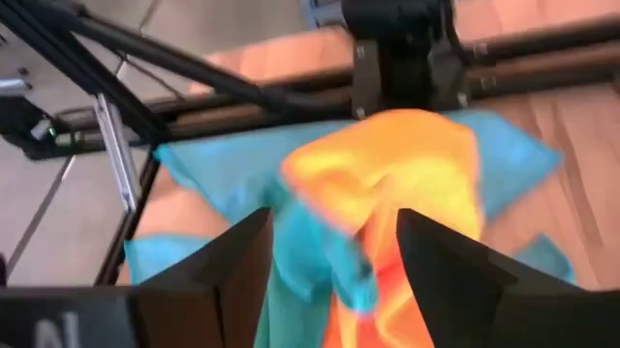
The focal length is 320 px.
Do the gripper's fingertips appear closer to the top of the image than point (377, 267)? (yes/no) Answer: Yes.
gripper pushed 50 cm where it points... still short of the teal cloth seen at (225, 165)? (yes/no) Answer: No.
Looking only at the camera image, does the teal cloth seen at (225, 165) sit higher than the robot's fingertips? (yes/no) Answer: Yes.
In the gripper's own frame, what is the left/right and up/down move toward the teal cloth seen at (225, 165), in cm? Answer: 12.0 cm left, 7.9 cm down.
